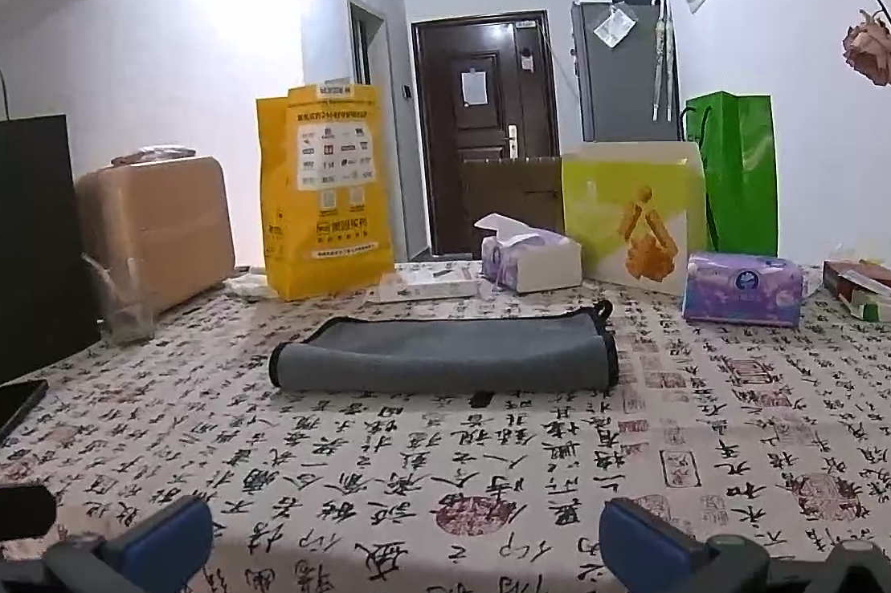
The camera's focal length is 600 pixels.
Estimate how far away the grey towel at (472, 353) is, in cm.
50.3
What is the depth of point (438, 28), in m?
4.626
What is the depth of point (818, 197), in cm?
115.9
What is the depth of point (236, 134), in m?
3.074
